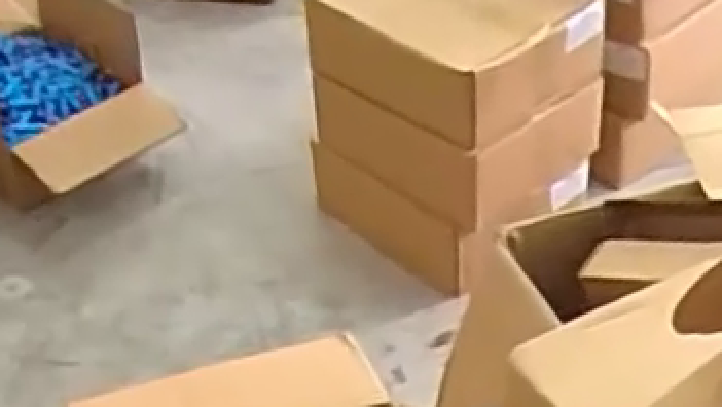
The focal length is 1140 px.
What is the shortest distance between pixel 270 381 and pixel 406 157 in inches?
20.37

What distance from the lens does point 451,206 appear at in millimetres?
1582

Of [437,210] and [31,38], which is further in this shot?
[31,38]

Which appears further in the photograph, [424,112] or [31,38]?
[31,38]

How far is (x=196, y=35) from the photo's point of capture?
7.378ft

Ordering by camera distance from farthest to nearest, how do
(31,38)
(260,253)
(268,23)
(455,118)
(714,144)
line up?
1. (268,23)
2. (31,38)
3. (260,253)
4. (455,118)
5. (714,144)

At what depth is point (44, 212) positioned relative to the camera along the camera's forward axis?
189.6 centimetres

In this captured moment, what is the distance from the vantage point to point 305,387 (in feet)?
3.881

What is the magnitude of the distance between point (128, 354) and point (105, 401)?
38.0 cm

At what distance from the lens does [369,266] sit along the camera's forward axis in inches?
66.19

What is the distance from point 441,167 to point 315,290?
0.879 ft

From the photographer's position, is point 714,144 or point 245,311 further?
point 245,311

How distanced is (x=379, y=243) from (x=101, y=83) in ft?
1.887

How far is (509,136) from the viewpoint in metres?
1.531

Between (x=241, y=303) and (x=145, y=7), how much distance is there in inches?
36.37

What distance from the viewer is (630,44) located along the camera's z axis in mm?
1712

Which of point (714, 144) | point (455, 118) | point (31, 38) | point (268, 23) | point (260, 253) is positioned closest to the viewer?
point (714, 144)

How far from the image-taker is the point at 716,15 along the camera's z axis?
1802 millimetres

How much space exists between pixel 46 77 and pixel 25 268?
13.45 inches

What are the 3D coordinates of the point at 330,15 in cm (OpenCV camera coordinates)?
(-4.3, -26.4, 159.3)

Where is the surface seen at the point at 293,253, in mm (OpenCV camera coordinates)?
(-102, 76, 1707)

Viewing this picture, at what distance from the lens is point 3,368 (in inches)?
61.65

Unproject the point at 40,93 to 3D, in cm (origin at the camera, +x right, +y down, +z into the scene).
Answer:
(-54.1, -18.6, 189.0)
